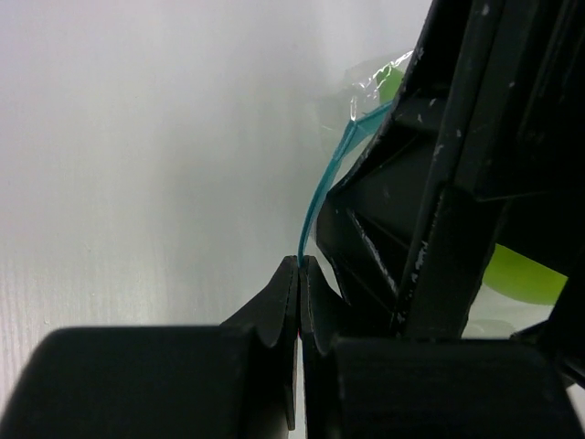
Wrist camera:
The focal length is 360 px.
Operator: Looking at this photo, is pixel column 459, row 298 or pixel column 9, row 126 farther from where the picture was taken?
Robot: pixel column 9, row 126
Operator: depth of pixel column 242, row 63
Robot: 21 cm
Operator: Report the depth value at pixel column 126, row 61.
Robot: 20 cm
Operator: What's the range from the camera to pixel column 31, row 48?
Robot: 18 cm
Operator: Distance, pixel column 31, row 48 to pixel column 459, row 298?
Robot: 23 cm
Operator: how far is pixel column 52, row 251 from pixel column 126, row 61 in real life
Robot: 11 cm
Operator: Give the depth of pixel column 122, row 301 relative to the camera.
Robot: 18 cm
